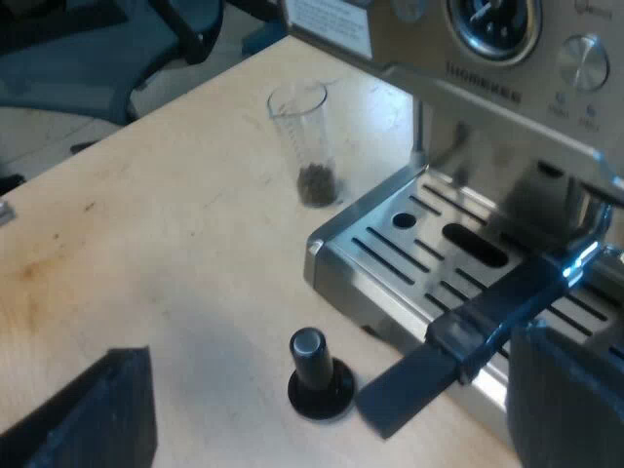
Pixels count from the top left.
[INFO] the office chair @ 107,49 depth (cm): 132
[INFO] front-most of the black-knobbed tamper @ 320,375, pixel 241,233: black-knobbed tamper @ 320,375
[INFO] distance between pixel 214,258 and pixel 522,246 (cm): 27
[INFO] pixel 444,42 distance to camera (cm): 26
